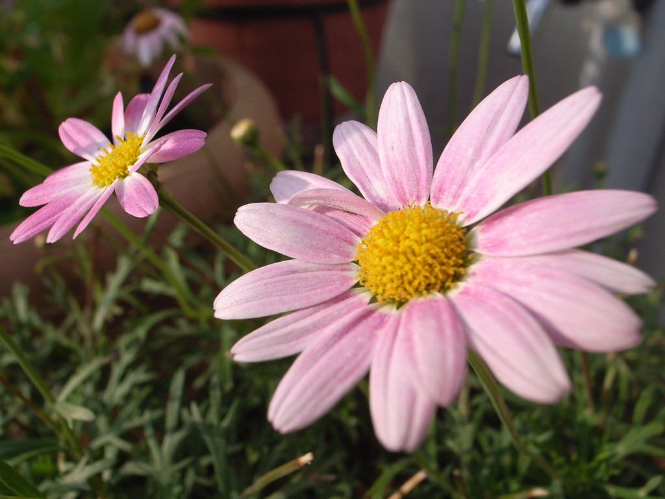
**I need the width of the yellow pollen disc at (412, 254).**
0.6 in.

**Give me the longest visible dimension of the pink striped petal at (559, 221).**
0.8 in.

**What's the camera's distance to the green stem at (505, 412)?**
4.2 in.

